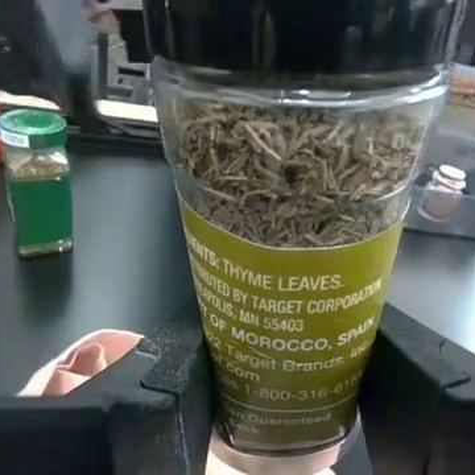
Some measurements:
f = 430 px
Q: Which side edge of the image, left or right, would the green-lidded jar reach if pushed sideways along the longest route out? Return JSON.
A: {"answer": "right"}
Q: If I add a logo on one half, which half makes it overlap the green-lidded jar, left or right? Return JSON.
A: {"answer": "left"}
